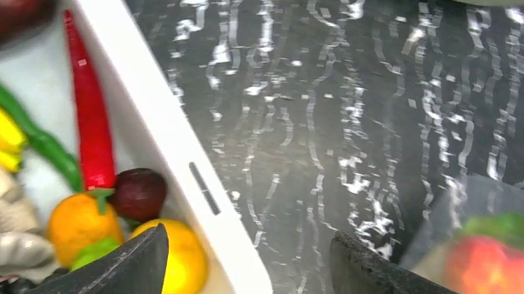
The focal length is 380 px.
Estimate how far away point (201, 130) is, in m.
0.378
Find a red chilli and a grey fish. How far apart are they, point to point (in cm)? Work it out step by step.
Red chilli: pixel (96, 138), depth ≈ 32.0 cm
Grey fish: pixel (3, 210), depth ≈ 29.8 cm
Difference in the image plane ≈ 8.9 cm
Depth difference = 32.0 − 29.8 = 2.2 cm
Straight-line distance = √(difference in the image plane² + depth difference²) = √(8.9² + 2.2²) = 9.2 cm
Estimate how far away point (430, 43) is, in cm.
42.8
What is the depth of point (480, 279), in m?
0.323
